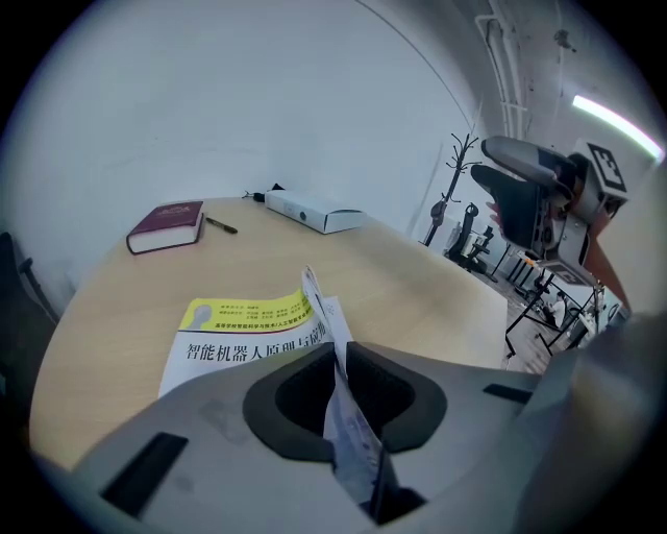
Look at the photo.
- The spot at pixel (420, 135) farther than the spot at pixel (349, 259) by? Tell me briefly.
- 63.2 centimetres, approximately.
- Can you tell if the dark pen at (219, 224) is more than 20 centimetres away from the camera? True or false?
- True
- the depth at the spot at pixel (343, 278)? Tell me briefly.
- Roughly 27.9 centimetres from the viewpoint.
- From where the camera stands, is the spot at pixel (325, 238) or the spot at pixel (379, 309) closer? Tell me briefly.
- That would be the spot at pixel (379, 309).
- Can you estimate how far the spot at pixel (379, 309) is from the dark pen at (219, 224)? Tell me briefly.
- My estimate is 42.8 centimetres.
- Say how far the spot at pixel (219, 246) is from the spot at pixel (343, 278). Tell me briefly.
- 26.1 centimetres
